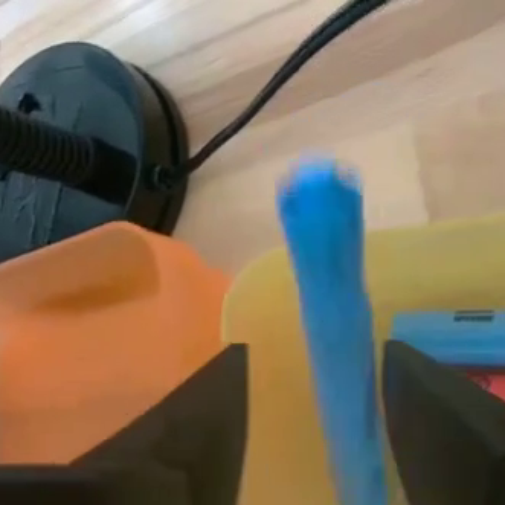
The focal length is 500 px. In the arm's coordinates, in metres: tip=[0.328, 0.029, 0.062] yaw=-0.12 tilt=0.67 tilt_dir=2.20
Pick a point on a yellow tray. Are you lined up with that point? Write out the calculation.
Yellow tray: pixel (473, 260)
Where the gripper would land if lowered straight down: (404, 351)
Gap right in the picture ≈ 0.024 m
Gap up in the picture ≈ 0.032 m
Picture right, in the arm's axes = (cos(yaw), sin(yaw)) = (cos(-0.12), sin(-0.12)) = (0.993, -0.120)
Picture up, in the arm's axes = (-sin(yaw), cos(yaw)) = (0.120, 0.993)
Move = gap right × picture right + gap up × picture up = 0.024 × (0.993, -0.120) + 0.032 × (0.120, 0.993) = (0.028, 0.029) m
Target = tip + move = (0.328, 0.029) + (0.028, 0.029) = (0.356, 0.058) m
Length of the move = √(0.028² + 0.029²) = 0.040 m
Lined up (within 0.02 m)? 0.040 ≥ 0.02, so no
